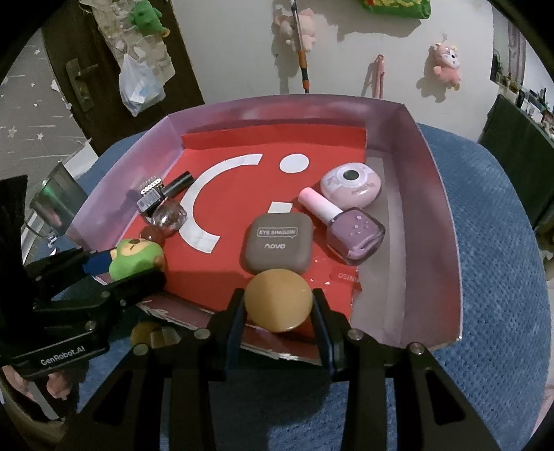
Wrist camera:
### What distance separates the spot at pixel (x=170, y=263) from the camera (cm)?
Roughly 17.9 centimeters from the viewpoint.

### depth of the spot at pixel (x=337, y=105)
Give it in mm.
About 188 millimeters.

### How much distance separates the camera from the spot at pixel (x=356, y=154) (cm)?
Depth: 20.9 centimeters.

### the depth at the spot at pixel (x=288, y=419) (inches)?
4.0 inches or so.

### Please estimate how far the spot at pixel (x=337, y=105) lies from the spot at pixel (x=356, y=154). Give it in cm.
I'd say 5.9 centimeters.

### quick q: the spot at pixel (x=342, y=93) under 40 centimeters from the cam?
No.

